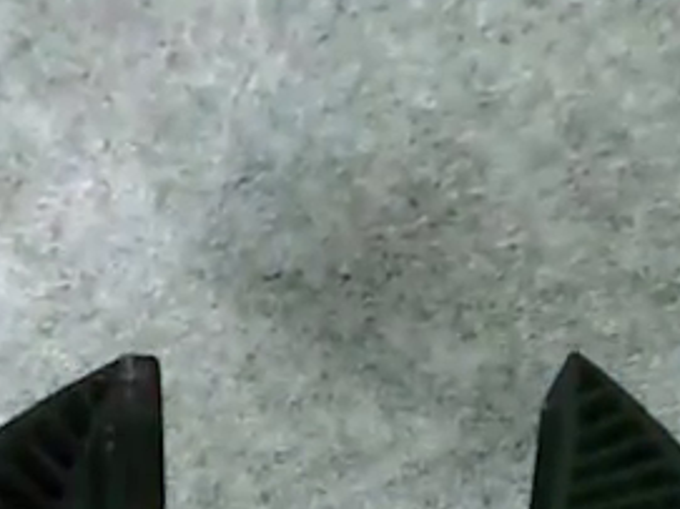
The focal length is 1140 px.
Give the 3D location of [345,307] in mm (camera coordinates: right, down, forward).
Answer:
(1, 7, 147)

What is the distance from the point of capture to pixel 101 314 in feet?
0.472

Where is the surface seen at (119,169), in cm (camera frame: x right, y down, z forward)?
(-2.7, -1.0, 13.6)

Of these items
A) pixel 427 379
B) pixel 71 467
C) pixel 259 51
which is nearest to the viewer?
pixel 71 467

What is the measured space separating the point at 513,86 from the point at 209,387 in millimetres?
54

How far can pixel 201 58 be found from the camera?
13.1 centimetres

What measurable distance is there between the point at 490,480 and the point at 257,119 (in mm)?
61

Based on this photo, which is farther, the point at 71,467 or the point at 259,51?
the point at 259,51

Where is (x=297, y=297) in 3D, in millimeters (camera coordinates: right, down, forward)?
(-5, 5, 146)

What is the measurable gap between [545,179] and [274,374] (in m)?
0.042

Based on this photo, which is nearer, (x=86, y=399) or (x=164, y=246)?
(x=86, y=399)

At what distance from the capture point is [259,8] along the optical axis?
13.0 cm

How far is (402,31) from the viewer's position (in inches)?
5.23

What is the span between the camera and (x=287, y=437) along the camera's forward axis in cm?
15.5

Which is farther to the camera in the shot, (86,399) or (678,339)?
(678,339)

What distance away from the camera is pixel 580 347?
153 millimetres

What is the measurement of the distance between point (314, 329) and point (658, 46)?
0.053 meters

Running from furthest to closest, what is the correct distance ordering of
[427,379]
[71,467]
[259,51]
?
1. [427,379]
2. [259,51]
3. [71,467]

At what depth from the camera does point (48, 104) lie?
5.19 inches

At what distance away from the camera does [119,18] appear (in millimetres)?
129

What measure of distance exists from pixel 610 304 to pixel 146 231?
0.060 m

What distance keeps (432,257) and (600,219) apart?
21 mm

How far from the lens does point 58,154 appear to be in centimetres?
13.4
